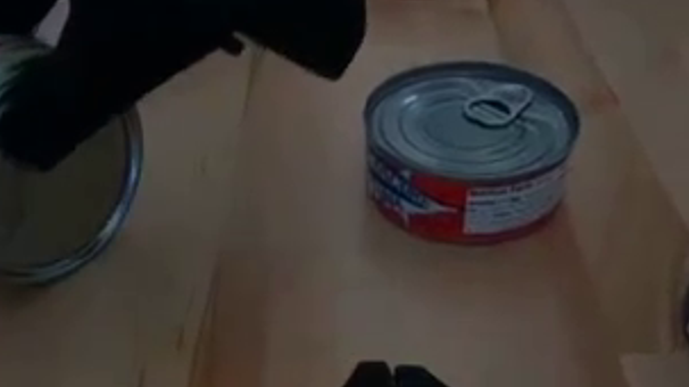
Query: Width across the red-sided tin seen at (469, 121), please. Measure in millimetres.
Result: 75 mm
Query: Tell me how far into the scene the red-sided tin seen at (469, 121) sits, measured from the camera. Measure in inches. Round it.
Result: 11 in
